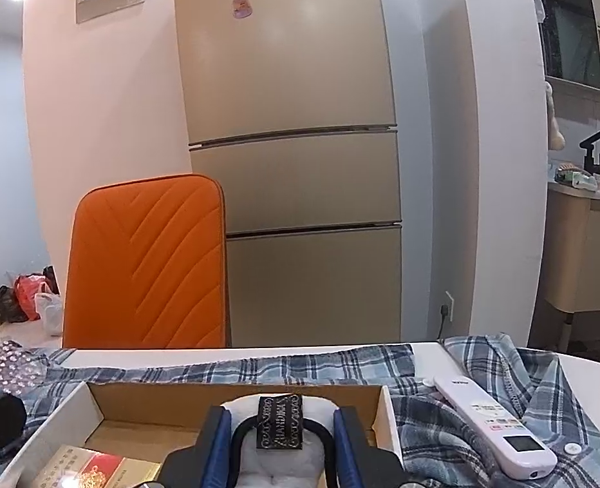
What's the distance from my viewpoint to point <598, 461> in centimeters? About 16.6 cm
How far off is point <94, 459> from whoever took this picture in centimeters? About 20.7 cm
Which one's nearer, point <559, 470> or point <244, 216>? Point <559, 470>
What's the z-distance of point <456, 31> from the camera in centimeters? About 102.2 cm
